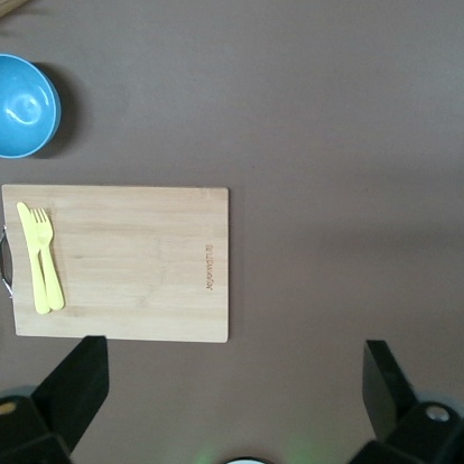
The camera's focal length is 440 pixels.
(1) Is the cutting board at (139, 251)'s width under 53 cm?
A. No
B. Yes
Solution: B. Yes
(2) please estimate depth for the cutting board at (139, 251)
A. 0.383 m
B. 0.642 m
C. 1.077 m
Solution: B. 0.642 m
